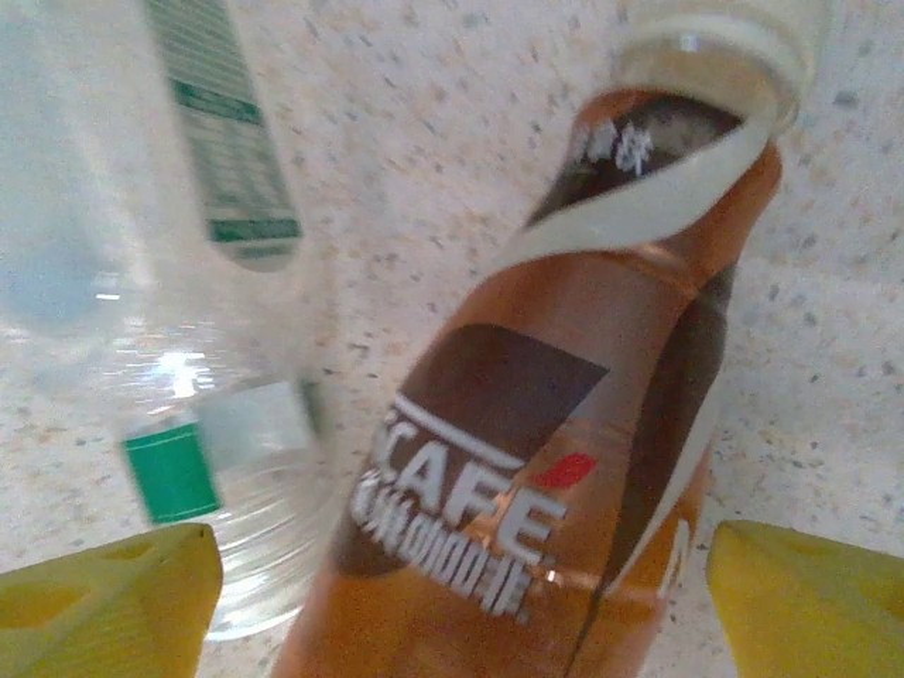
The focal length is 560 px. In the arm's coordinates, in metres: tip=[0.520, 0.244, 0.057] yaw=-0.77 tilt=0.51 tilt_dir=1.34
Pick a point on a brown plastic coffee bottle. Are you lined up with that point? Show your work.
Brown plastic coffee bottle: pixel (565, 466)
Going straight down, the gripper lands at: (462, 550)
Gap right in the image ≈ 0.018 m
Gap up in the image ≈ 0.019 m
Image right, in the arm's axes = (cos(yaw), sin(yaw)) = (cos(-0.77), sin(-0.77)) = (0.718, -0.696)
Image up, in the arm's axes = (-sin(yaw), cos(yaw)) = (0.696, 0.718)
Move = gap right × image right + gap up × image up = 0.018 × (0.718, -0.696) + 0.019 × (0.696, 0.718) = (0.026, 0.001) m
New position = tip + move = (0.520, 0.244) + (0.026, 0.001) = (0.546, 0.245) m
Distance to move = √(0.026² + 0.001²) = 0.026 m
Lined up (within 0.02 m)? 0.026 ≥ 0.02, so no
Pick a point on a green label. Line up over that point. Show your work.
Green label: pixel (175, 478)
Going straight down, the gripper lands at: (462, 550)
Gap right in the image ≈ -0.061 m
Gap up in the image ≈ 0.008 m
Image right, in the arm's axes = (cos(yaw), sin(yaw)) = (cos(-0.77), sin(-0.77)) = (0.718, -0.696)
Image up, in the arm's axes = (-sin(yaw), cos(yaw)) = (0.696, 0.718)
Move = gap right × image right + gap up × image up = -0.061 × (0.718, -0.696) + 0.008 × (0.696, 0.718) = (-0.038, 0.048) m
New position = tip + move = (0.520, 0.244) + (-0.038, 0.048) = (0.482, 0.292) m
Distance to move = √((-0.038)² + 0.048²) = 0.061 m
Lined up before moving (within 0.02 m)? 0.061 ≥ 0.02, so no
